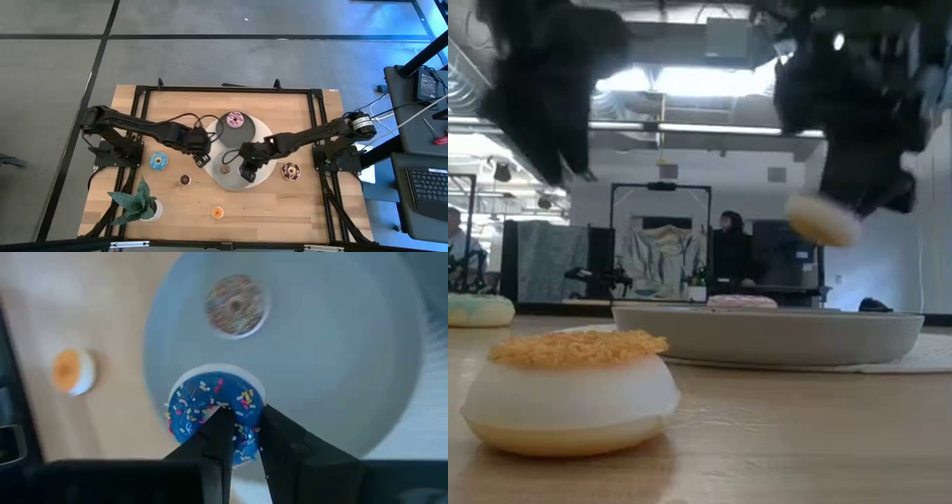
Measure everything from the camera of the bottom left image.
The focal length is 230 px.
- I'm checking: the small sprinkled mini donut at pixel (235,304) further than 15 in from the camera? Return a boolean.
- False
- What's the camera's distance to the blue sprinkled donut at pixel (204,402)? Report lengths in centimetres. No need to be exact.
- About 9 cm.
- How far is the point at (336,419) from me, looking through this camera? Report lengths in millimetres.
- About 155 mm.
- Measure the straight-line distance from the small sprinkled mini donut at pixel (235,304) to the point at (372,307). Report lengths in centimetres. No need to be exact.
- About 9 cm.
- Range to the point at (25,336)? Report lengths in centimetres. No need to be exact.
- About 28 cm.
